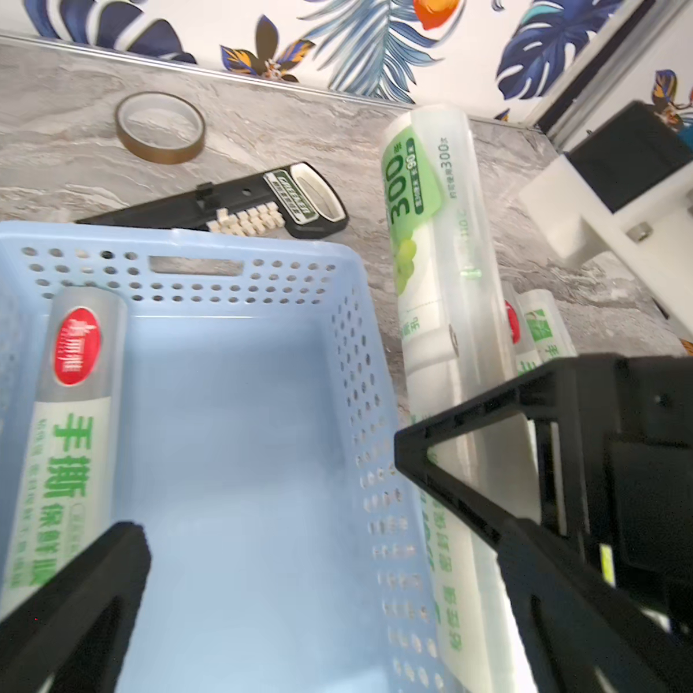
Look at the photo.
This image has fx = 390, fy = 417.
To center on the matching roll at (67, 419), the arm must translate left.
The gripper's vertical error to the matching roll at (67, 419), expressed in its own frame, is 6.6 centimetres down.
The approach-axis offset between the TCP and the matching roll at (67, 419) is 12.8 centimetres.
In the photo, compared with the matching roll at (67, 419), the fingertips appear lower.
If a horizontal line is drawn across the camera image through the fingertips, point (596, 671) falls below it.
